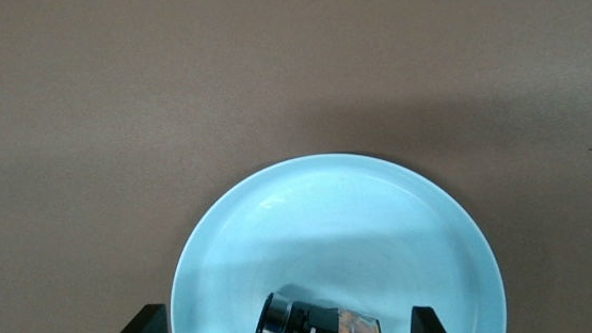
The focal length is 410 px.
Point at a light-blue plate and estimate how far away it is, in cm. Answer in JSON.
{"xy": [352, 232], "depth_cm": 23.7}
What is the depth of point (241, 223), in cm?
23.6
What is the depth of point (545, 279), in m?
0.24
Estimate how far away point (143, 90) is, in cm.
23.8
